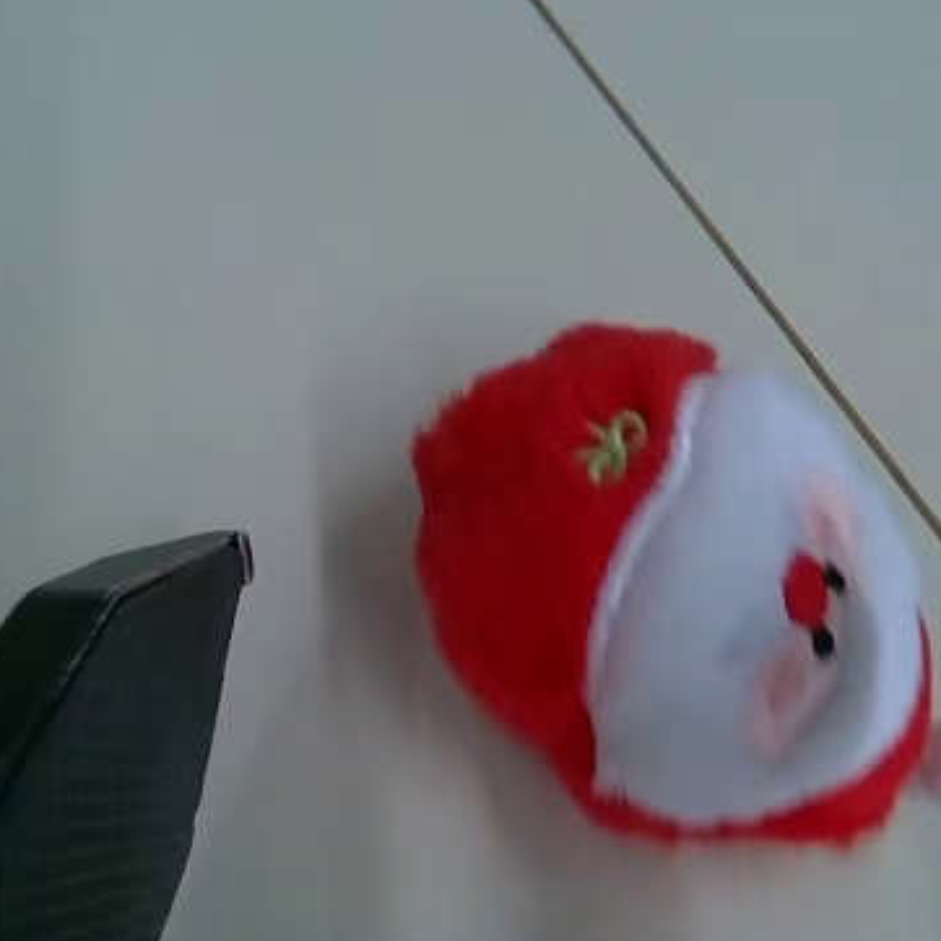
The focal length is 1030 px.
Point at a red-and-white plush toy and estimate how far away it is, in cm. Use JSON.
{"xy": [669, 580], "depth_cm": 12.7}
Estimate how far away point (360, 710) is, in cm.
14.4
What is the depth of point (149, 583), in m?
0.077
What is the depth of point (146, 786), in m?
0.077
